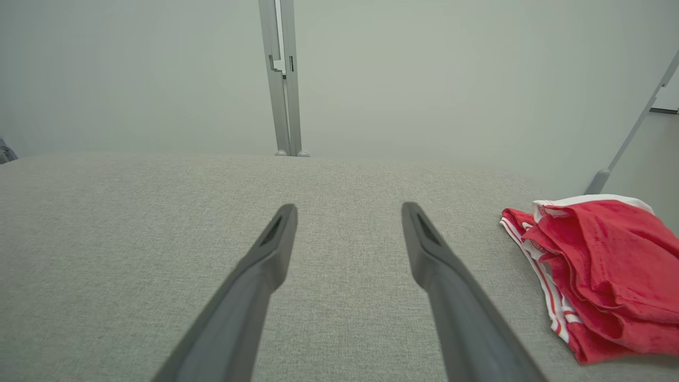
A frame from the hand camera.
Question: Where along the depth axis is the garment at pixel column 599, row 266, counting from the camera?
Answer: 22.1 centimeters

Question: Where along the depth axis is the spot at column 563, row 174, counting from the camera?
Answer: 81.2 centimeters

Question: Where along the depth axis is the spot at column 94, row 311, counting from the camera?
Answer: 22.7 centimeters

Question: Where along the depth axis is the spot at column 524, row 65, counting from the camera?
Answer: 64.8 centimeters

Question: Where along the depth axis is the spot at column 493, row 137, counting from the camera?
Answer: 75.7 centimeters

